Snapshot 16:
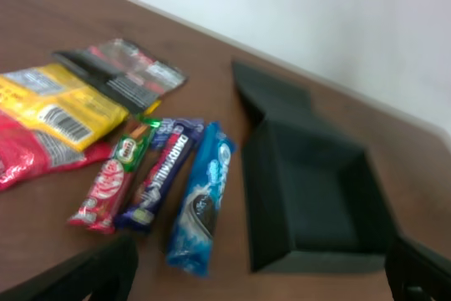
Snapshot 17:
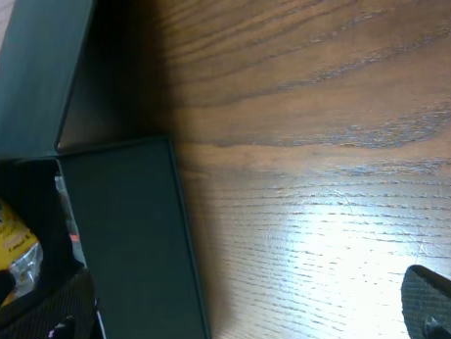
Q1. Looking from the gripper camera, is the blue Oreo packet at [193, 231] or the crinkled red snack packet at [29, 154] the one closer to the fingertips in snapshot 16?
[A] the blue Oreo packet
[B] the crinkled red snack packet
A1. [A]

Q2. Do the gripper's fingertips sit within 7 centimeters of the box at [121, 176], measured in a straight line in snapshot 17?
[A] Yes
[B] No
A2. [B]

